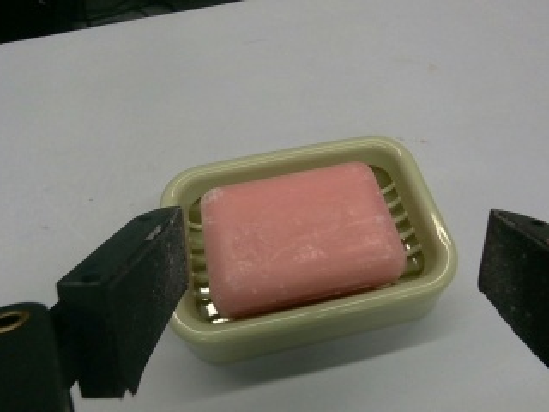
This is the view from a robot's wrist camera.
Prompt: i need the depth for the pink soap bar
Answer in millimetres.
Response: 143 millimeters

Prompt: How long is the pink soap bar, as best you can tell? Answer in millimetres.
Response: 73 millimeters

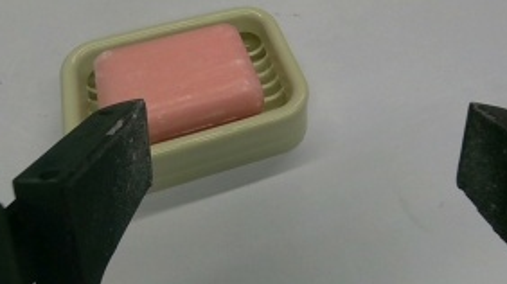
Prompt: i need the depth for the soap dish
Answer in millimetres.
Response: 193 millimeters

